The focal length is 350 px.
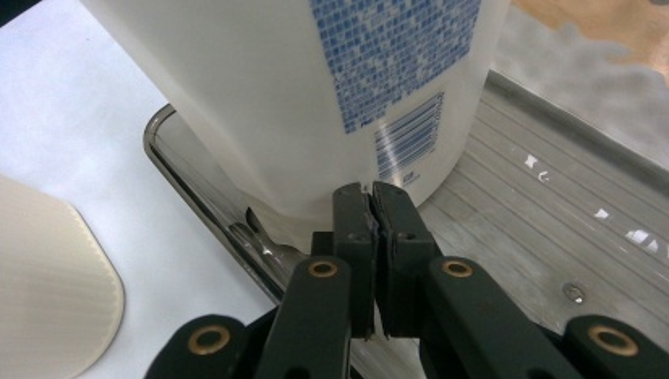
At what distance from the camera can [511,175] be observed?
163 mm

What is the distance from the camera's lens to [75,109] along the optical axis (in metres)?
0.220

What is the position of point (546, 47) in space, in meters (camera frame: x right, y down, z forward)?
(0.096, -0.064, 0.157)

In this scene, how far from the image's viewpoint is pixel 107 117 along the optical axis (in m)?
0.213

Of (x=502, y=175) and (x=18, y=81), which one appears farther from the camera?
(x=18, y=81)

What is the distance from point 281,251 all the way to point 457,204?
84 millimetres

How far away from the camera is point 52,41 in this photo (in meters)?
0.250

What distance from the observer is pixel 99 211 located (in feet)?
0.614

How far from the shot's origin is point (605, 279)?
139 millimetres

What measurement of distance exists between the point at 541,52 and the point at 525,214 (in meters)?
0.075

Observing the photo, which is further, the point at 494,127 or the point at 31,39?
the point at 31,39

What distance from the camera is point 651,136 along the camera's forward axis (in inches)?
5.85

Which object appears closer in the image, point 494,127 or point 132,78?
point 494,127

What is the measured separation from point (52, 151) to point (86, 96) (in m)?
0.041

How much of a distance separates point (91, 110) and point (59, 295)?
0.432 feet

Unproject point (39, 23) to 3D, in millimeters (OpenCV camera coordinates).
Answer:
(-218, -123, 260)

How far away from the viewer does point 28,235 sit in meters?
0.133

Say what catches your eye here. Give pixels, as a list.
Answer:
- white bottle (318, 86)
